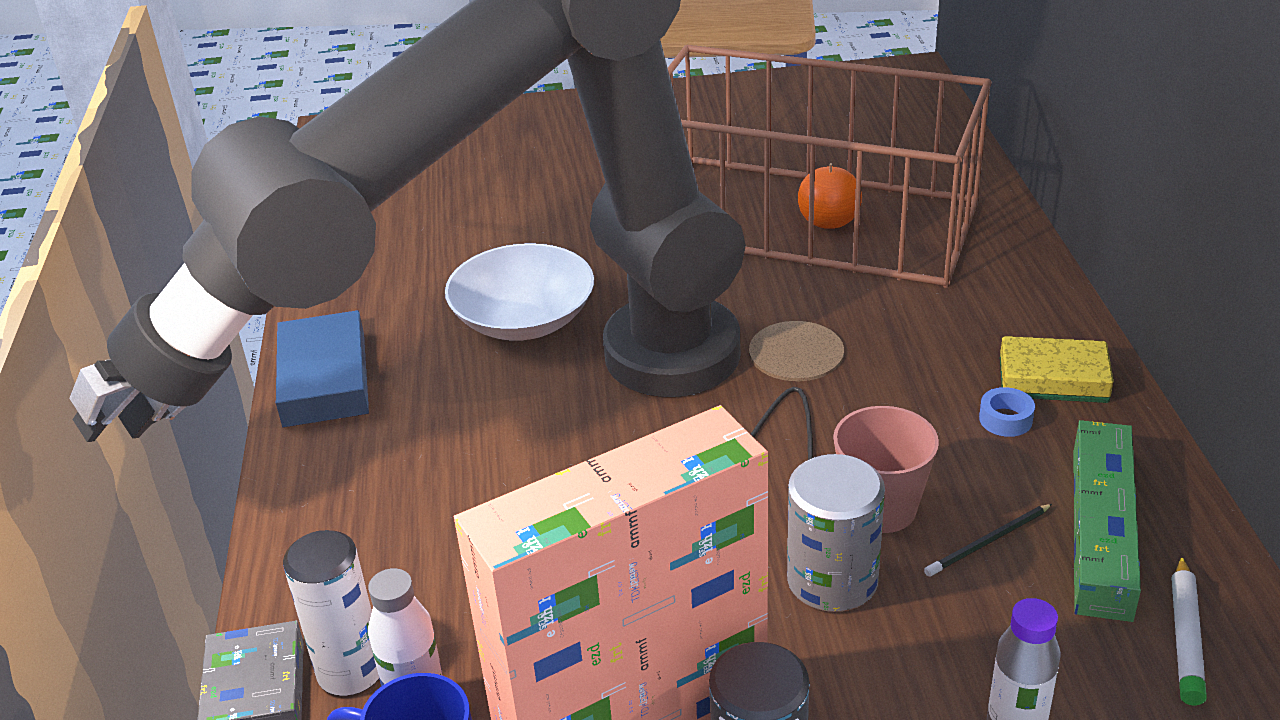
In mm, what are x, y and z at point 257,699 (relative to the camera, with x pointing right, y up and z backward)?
(-287, -255, -1060)

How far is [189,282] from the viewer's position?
3.412 feet

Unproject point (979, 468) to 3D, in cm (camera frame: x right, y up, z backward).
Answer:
(30.3, -9.7, -125.8)

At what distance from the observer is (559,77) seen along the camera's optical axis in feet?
11.535

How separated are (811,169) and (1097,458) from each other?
431 millimetres

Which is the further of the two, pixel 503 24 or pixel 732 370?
pixel 732 370

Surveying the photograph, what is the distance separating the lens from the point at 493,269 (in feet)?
4.941

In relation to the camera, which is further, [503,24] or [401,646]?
[503,24]

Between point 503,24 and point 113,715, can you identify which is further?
point 113,715

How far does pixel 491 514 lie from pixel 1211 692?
0.572 meters

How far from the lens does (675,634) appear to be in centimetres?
94.3

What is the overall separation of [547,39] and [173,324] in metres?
0.354

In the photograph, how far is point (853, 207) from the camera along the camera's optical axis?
1549 millimetres

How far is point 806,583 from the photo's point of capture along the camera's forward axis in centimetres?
112.2

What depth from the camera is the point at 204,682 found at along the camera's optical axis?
107.6 cm

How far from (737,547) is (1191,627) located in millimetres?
396

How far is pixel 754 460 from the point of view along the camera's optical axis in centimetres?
89.0
